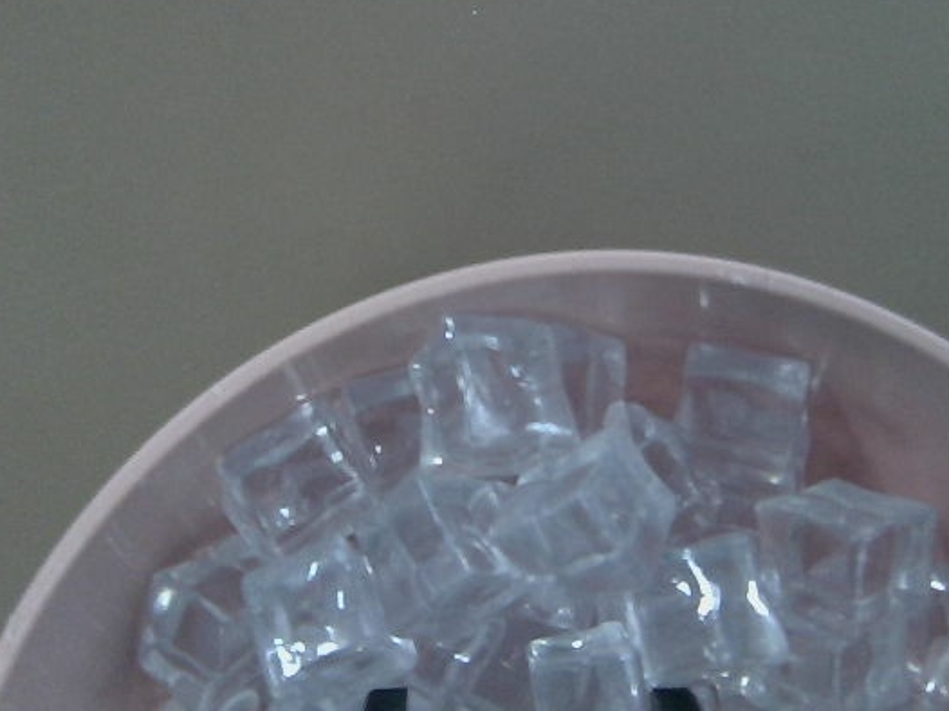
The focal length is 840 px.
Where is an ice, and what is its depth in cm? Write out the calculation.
Pixel: (329, 648)
Edges: (261, 654), (381, 610)
Span in the image = sqrt((381 - 261)^2 + (654 - 610)^2) = 128 px
Actual span ≈ 2.3 cm
Distance = focal length * actual span / span in the image = 840 * 2.3 / 128 = 15.1 cm
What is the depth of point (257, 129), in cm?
23.4
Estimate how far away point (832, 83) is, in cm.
23.8
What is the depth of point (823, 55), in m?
0.239
